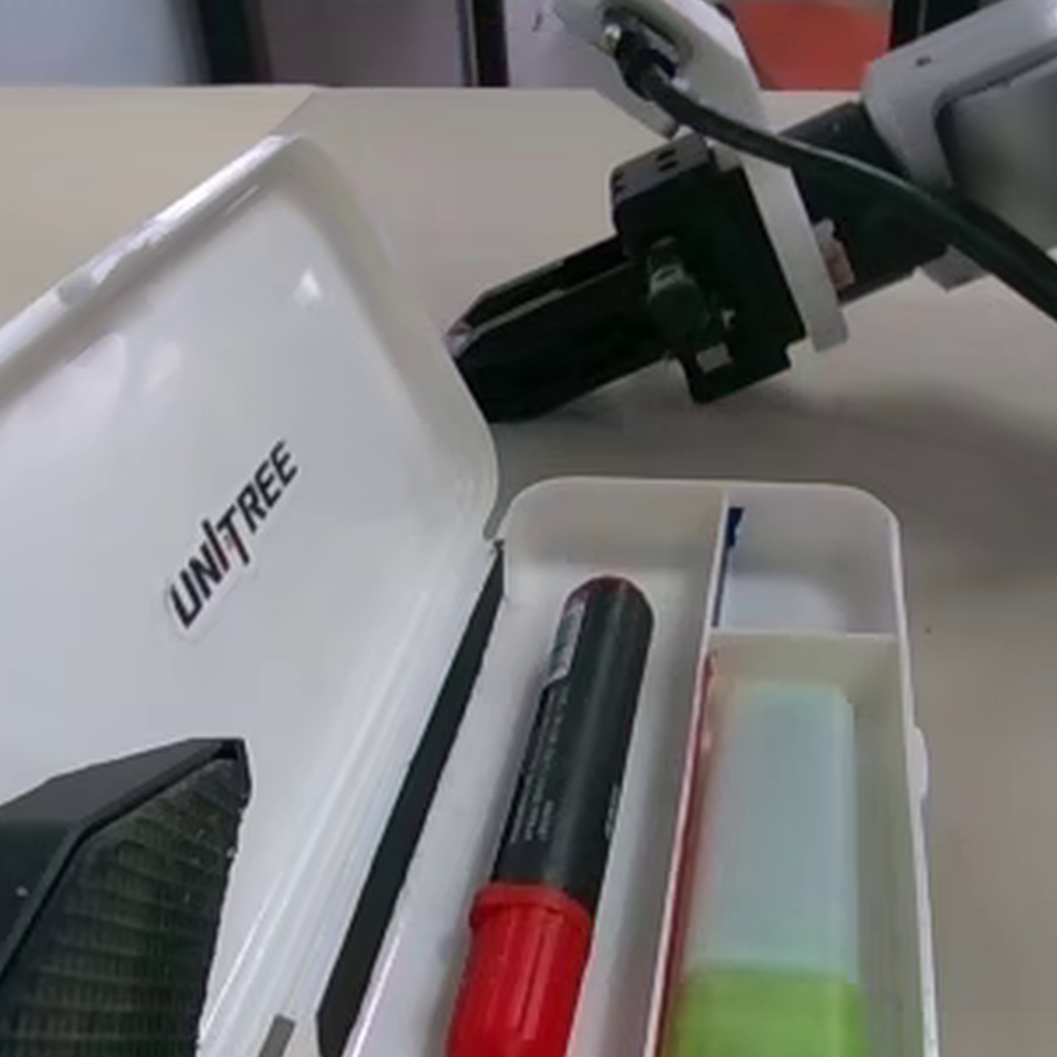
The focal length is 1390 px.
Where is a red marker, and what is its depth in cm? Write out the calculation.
Pixel: (547, 855)
Edge pixels: (501, 837), (607, 857)
Apparent size = √((607 - 501)² + (857 - 837)²) = 108 px
Physical size ≈ 1.7 cm
Depth = focal length · physical size / apparent size = 1390 · 1.7 / 108 = 21.9 cm
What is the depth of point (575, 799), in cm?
22.1
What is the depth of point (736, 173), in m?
0.317
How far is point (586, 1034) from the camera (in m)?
0.196
